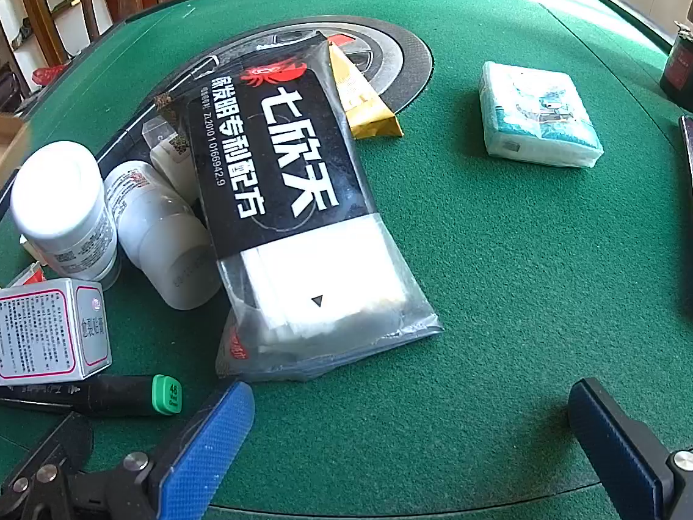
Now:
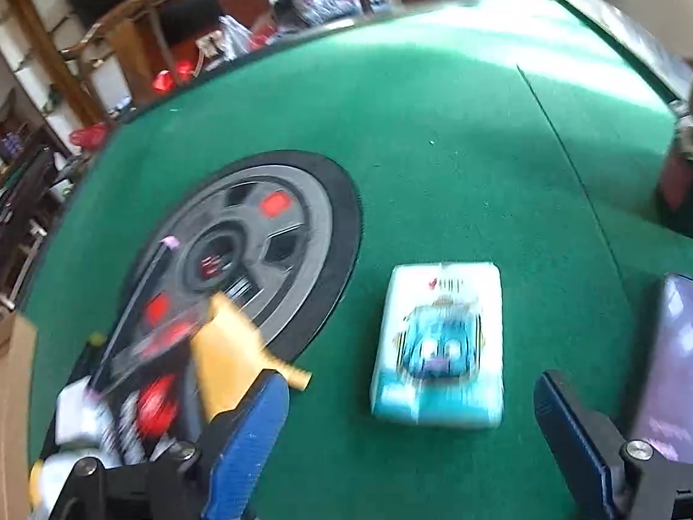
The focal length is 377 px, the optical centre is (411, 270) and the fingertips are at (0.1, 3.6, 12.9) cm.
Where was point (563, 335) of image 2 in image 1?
[622, 135]
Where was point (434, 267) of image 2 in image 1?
[519, 68]
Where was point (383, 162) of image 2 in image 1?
[438, 28]
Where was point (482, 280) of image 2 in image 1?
[560, 79]
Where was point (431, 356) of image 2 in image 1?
[537, 106]
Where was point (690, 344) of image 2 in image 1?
out of view
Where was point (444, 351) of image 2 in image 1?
[546, 106]
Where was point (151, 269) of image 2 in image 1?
[181, 82]
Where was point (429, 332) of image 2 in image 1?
[530, 95]
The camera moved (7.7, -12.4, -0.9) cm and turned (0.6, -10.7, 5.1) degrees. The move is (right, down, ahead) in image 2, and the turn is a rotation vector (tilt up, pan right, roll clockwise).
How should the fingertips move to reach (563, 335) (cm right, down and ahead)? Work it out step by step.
In image 1: (622, 135)
Lens distortion: too large to triangulate
Depth by eye ≈ 17.4 cm
Right of the camera ≈ 7.6 cm
Down from the camera ≈ 3.2 cm
Offset = (right, down, depth) − fingertips = (7.6, 3.2, 17.4) − (0.1, 3.6, 12.9) = (7.5, -0.4, 4.5) cm
Between the fingers? no
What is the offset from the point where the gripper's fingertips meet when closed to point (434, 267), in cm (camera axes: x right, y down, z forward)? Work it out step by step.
In image 1: (519, 68)
Lens distortion: too large to triangulate
Depth by eye ≈ 18.9 cm
Right of the camera = (x − centre x) × depth ÷ focal length = (434 − 411) × 18.9 ÷ 377 = 1.2 cm
Down from the camera = (y − centre y) × depth ÷ focal length = (267 − 270) × 18.9 ÷ 377 = -0.2 cm
Offset = (right, down, depth) − fingertips = (1.2, -0.2, 18.9) − (0.1, 3.6, 12.9) = (1.1, -3.8, 6.0) cm
Between the fingers? no
